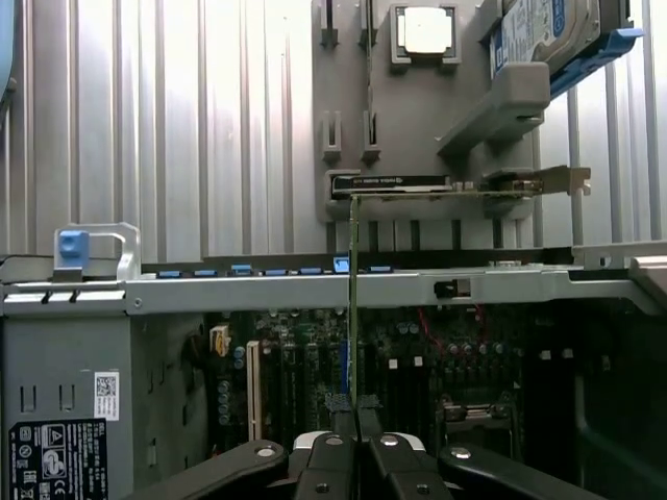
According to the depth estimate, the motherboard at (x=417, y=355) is 36.2 centimetres from the camera.
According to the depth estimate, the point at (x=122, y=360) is 21.7 centimetres from the camera.
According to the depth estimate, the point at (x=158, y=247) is 38.0 centimetres from the camera.
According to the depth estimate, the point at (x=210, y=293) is 21.5 centimetres from the camera.
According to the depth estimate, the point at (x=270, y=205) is 38.4 centimetres from the camera.
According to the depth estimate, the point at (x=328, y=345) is 36.5 centimetres from the camera.
